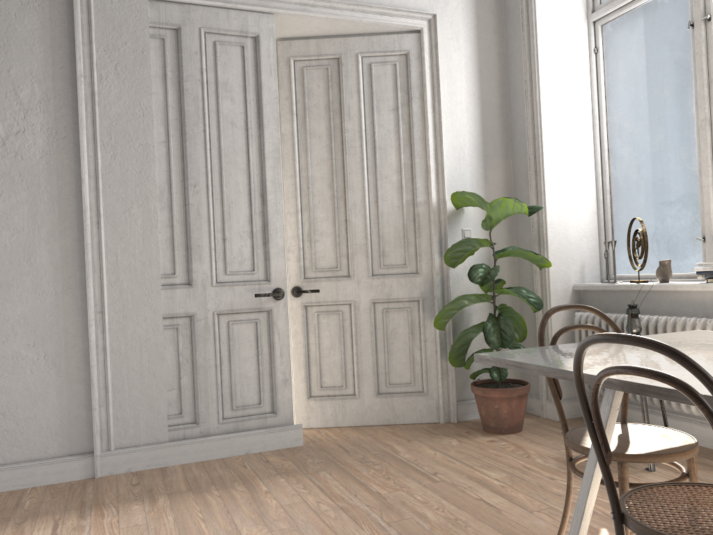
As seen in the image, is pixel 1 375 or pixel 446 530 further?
pixel 1 375

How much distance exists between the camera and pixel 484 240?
4.19m

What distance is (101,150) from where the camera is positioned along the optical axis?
3608mm

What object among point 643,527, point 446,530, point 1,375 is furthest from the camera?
point 1,375

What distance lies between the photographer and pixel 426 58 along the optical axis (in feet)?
14.5

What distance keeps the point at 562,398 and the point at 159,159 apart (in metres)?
3.14

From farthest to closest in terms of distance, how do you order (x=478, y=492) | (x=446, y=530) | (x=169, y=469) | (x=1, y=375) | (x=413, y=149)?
(x=413, y=149), (x=169, y=469), (x=1, y=375), (x=478, y=492), (x=446, y=530)

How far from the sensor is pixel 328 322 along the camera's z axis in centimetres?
446

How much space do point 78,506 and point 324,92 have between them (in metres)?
3.05

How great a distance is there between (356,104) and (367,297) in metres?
1.39

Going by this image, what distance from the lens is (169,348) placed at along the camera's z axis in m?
3.76

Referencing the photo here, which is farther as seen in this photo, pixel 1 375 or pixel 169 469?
pixel 169 469

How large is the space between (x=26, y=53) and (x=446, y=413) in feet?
11.4

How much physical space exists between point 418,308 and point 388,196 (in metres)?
0.83

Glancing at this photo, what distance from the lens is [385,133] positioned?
4.45 metres

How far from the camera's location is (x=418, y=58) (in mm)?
4430

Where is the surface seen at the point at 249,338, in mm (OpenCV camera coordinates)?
(-684, 423, 3950)

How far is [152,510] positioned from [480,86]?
356cm

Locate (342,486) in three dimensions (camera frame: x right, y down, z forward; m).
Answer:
(-0.07, 1.10, 3.17)

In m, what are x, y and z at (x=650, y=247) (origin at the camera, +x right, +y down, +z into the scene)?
(1.97, -0.17, 4.14)

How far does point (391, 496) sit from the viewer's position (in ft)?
9.84

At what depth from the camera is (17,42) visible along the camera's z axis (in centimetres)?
346

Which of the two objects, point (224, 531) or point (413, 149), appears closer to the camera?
point (224, 531)
